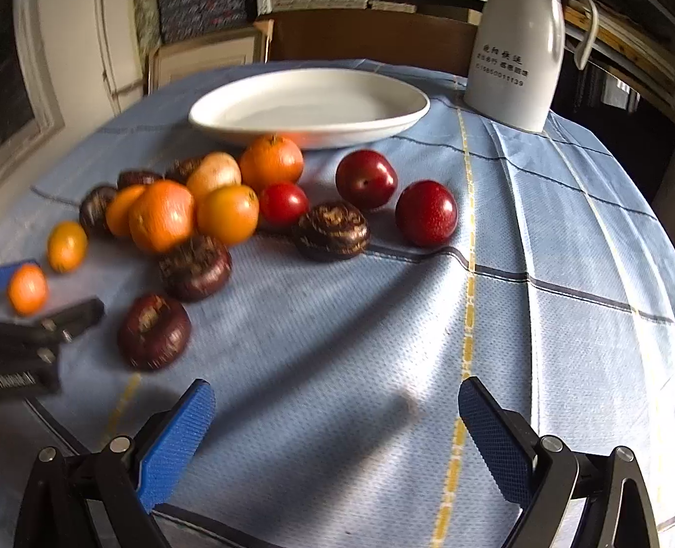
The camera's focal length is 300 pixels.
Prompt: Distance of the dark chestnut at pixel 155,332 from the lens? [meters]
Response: 0.117 meters.

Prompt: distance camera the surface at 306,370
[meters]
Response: 0.127 meters.

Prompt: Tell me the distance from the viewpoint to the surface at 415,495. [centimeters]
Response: 9.1 centimeters.

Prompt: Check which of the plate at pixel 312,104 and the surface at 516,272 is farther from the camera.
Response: The plate at pixel 312,104.

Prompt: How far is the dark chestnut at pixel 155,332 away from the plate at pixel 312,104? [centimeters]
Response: 32.4 centimeters.

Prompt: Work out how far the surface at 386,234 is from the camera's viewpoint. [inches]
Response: 7.3 inches.

